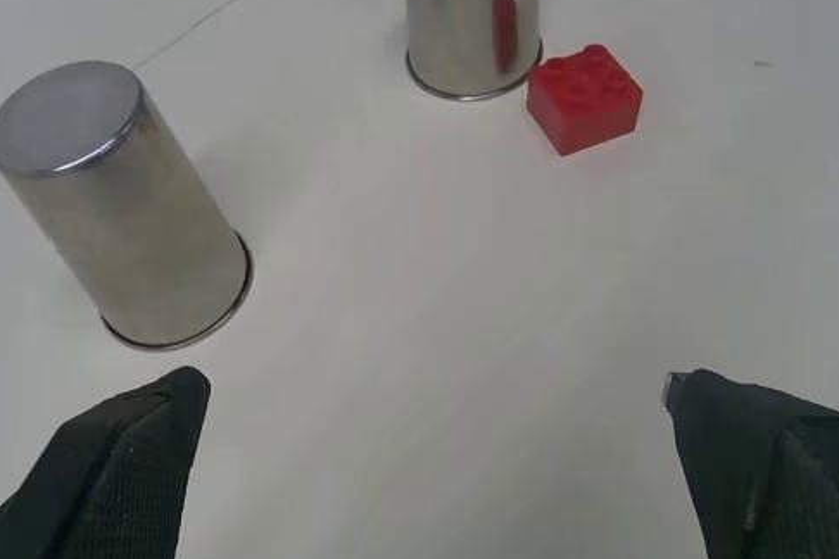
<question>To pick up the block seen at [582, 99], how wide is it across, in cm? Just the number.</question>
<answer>3.7</answer>
